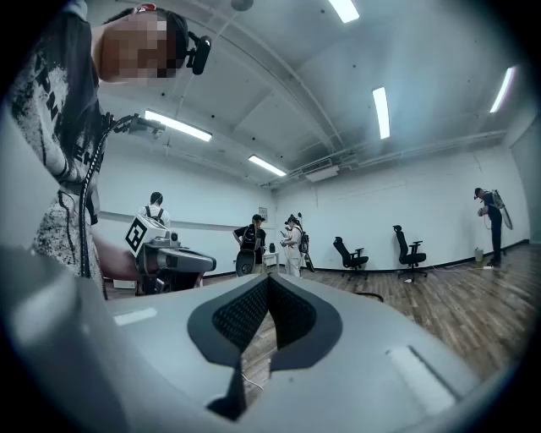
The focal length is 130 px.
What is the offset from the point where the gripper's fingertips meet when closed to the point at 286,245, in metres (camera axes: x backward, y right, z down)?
(-2.542, 0.320, 0.662)

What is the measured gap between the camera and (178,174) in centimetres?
273.5

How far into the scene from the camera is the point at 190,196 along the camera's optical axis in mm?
2924

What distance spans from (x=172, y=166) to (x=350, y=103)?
170.38 inches

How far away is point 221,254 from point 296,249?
2.118 metres

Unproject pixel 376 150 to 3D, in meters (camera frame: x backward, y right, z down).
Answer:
(-2.617, 2.797, -1.651)

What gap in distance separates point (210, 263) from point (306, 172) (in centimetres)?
374.7

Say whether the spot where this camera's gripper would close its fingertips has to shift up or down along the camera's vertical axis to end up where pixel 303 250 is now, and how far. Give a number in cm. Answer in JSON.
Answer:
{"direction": "down", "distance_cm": 72.6}

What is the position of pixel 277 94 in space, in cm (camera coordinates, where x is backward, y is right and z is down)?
(-182.6, 11.3, -214.8)

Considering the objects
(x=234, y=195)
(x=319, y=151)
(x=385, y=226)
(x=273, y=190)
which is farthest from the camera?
(x=273, y=190)

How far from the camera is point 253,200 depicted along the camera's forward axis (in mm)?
4456

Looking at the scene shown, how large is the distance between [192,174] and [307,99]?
3.221 meters

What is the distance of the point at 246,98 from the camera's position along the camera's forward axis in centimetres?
187.0

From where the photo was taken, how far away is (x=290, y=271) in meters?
2.502

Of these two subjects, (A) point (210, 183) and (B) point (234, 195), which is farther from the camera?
(B) point (234, 195)

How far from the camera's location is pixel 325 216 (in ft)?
12.576

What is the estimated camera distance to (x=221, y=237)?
11.156ft

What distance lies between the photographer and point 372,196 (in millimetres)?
2944

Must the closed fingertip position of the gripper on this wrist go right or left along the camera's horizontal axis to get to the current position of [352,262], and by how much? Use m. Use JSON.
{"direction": "right", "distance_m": 2.002}

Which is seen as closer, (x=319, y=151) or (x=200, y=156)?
(x=200, y=156)

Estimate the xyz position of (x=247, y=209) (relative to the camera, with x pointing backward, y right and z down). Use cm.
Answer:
(-420.8, -81.0, -9.4)

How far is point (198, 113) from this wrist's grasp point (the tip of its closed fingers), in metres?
3.171

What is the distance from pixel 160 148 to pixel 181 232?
2.147 meters

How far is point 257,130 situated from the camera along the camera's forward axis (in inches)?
104.82

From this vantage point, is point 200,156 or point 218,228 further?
point 218,228

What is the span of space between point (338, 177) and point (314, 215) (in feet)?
4.745

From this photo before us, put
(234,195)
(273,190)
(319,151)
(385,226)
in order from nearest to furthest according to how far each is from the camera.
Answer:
1. (385,226)
2. (319,151)
3. (234,195)
4. (273,190)
